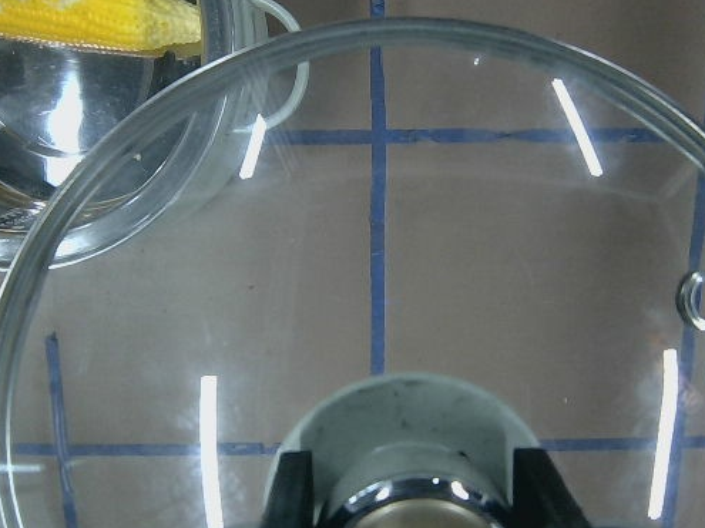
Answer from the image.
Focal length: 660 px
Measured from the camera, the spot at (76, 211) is 0.185 meters away.
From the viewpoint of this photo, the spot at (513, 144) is 0.456 meters away.
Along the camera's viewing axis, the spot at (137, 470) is 0.495 meters out.
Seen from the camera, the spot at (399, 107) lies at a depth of 0.459 meters.
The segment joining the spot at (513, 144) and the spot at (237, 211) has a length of 0.200 meters.
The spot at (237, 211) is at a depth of 0.473 meters.
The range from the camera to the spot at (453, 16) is 0.447 meters.
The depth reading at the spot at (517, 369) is 0.502 meters.
